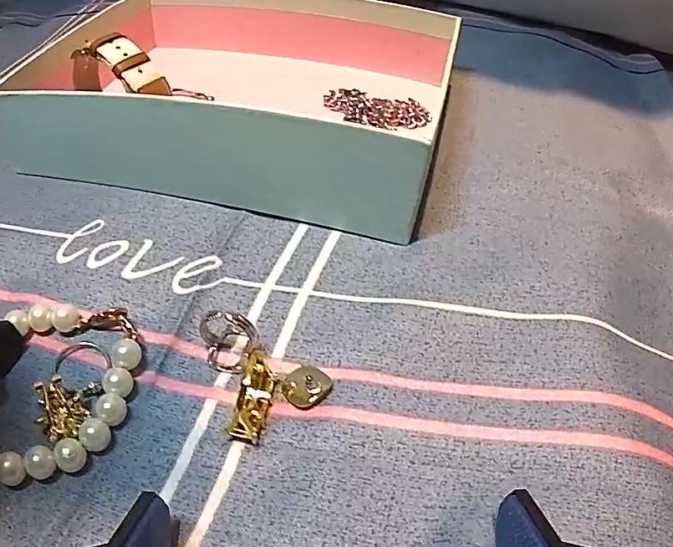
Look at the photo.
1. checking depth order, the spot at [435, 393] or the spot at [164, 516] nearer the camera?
the spot at [164, 516]
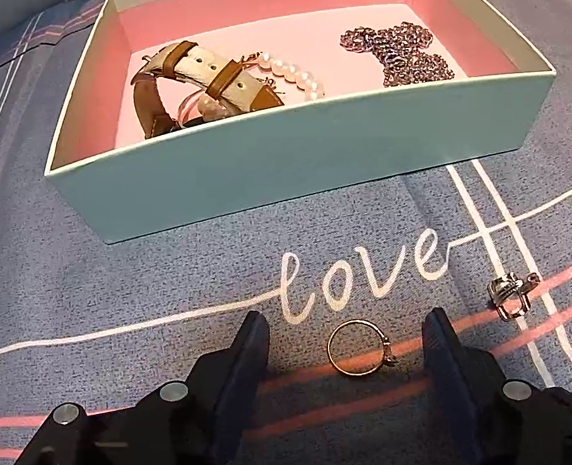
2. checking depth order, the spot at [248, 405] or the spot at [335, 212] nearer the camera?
the spot at [248, 405]
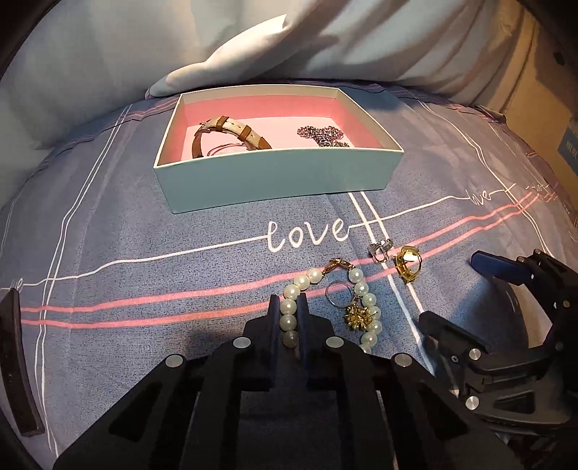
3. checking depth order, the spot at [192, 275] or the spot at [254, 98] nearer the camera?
the spot at [192, 275]
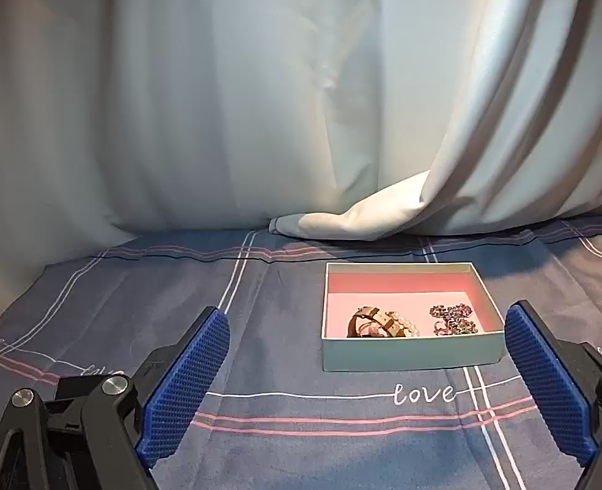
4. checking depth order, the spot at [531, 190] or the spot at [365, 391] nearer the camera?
the spot at [365, 391]
